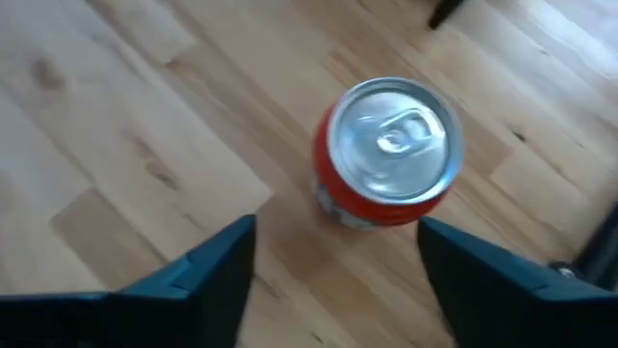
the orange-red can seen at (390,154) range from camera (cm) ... 13.0
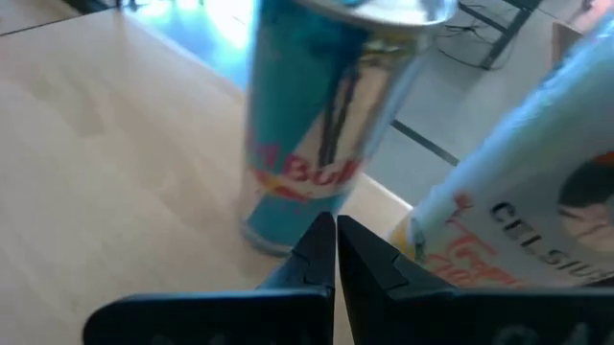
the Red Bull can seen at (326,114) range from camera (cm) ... 9.6
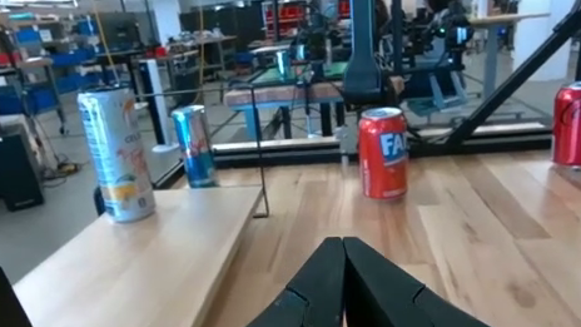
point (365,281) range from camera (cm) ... 7.8
